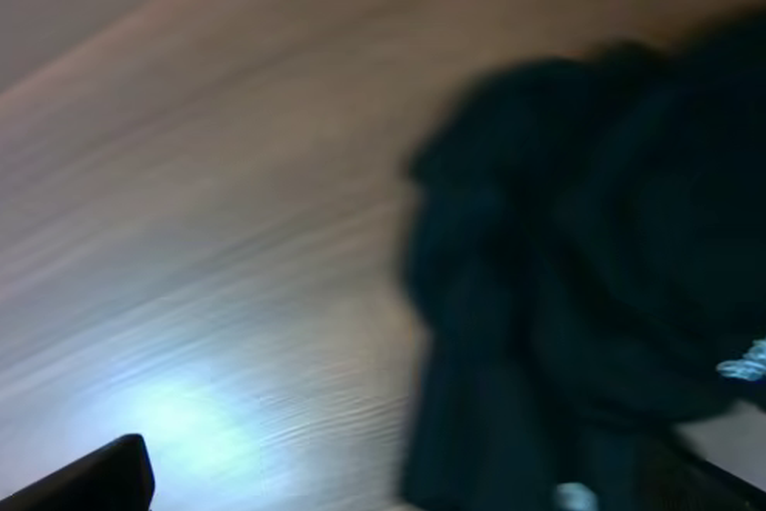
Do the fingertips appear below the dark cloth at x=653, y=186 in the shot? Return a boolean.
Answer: True.
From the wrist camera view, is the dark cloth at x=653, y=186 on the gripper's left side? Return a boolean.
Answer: False
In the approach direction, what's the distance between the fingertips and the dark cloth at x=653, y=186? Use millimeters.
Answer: 147 millimeters.
